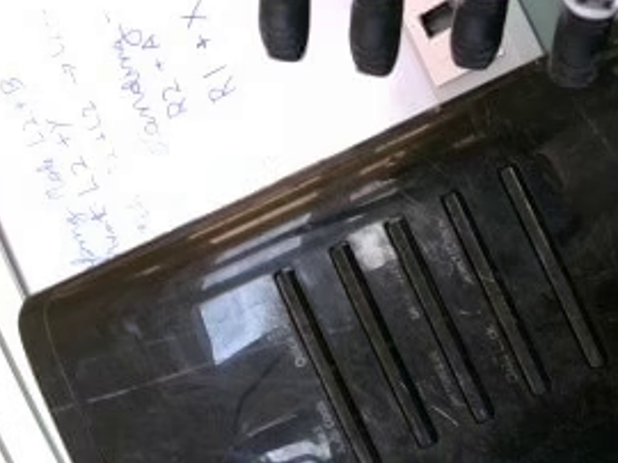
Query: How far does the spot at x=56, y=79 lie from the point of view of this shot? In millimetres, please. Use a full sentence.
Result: The spot at x=56, y=79 has a depth from the camera of 828 millimetres.
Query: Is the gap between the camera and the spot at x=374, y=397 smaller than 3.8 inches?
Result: no
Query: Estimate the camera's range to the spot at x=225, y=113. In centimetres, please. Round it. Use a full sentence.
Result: The estimated depth of the spot at x=225, y=113 from the camera is 81 centimetres.
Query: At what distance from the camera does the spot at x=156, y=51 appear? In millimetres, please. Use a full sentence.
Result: The camera sees the spot at x=156, y=51 at a depth of 810 millimetres.
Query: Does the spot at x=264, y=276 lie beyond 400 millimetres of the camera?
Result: no
